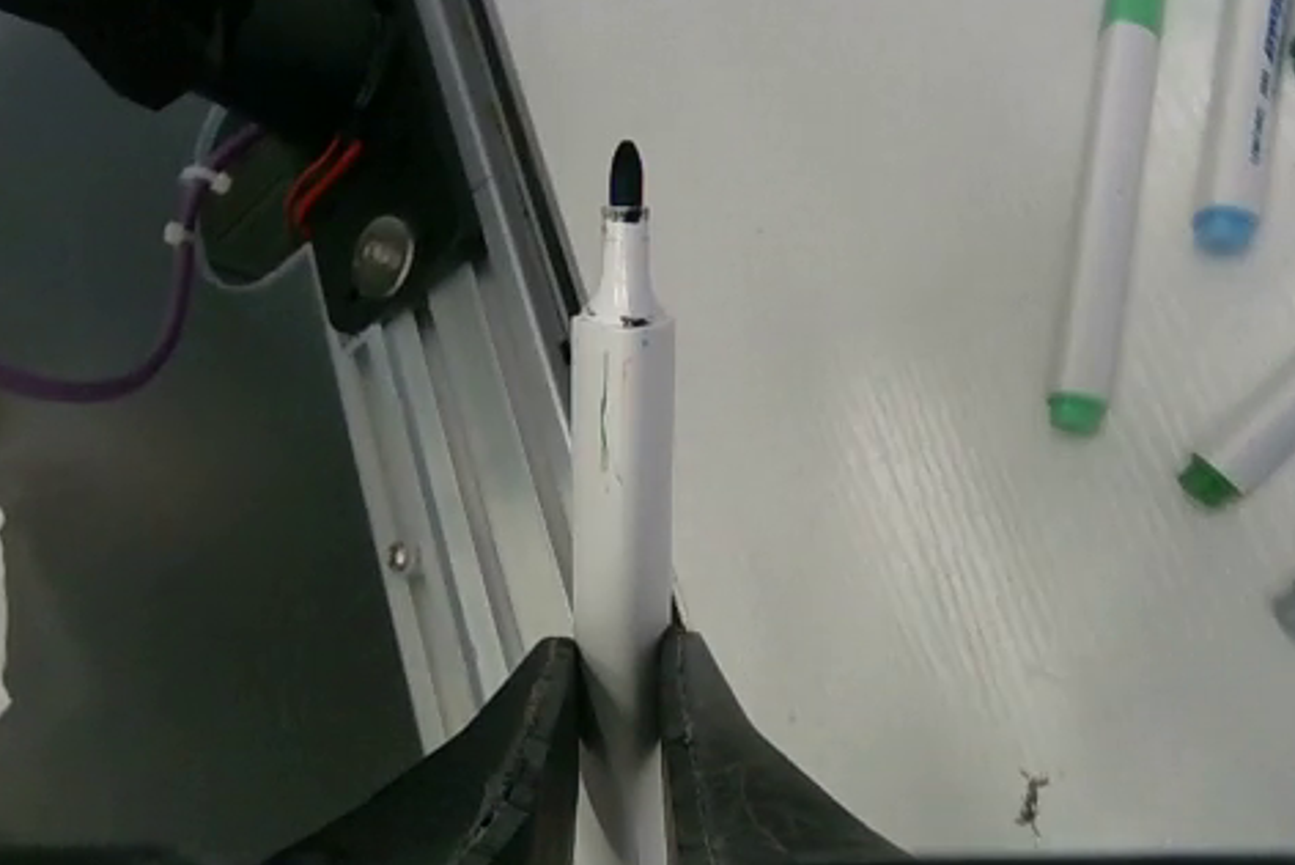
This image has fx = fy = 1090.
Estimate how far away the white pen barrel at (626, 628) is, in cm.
13.2
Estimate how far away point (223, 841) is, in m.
0.40
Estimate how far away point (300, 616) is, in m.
0.39
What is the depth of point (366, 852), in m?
0.08
